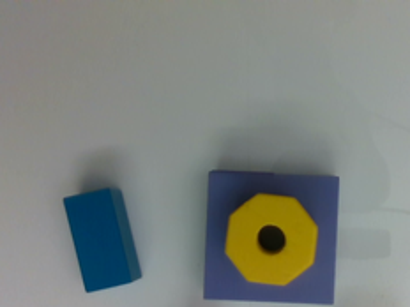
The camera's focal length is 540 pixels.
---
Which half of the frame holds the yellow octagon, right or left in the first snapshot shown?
right
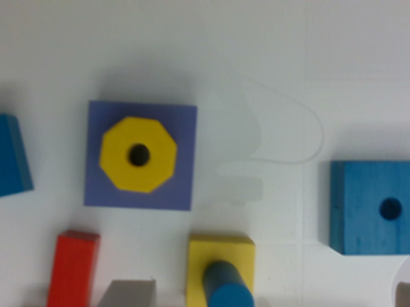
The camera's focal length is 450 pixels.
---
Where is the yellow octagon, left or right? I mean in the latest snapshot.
left
